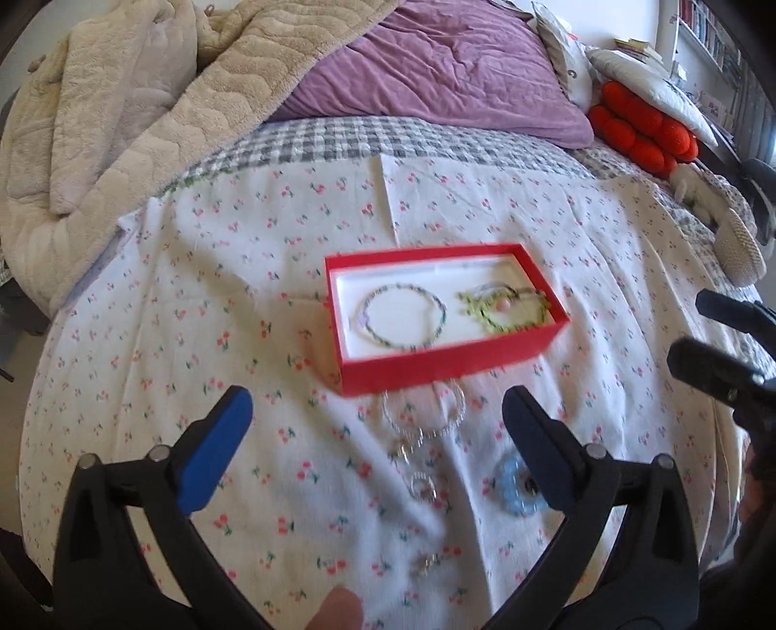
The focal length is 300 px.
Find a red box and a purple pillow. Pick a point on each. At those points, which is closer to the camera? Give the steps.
Red box: at (400, 370), depth ~ 19.4 cm
Purple pillow: at (445, 62), depth ~ 46.1 cm
Compare the depths: 19.4 < 46.1
Answer: red box
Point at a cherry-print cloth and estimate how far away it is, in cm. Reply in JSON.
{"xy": [211, 294], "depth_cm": 25.8}
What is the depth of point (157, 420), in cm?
18.7
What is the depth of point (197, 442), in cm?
6.9
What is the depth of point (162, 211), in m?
0.315
